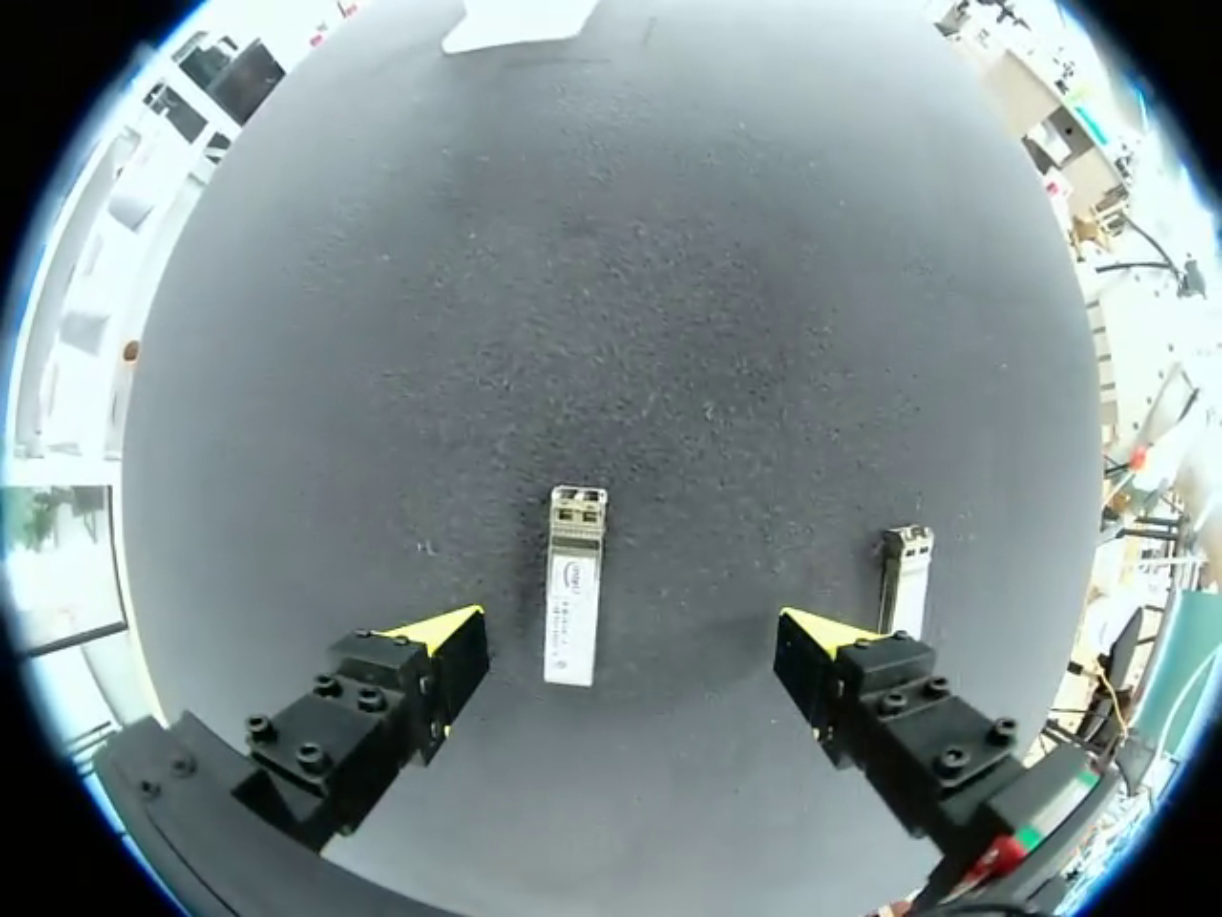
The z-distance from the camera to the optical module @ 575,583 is 9.9cm.
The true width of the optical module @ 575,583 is 1.4cm.
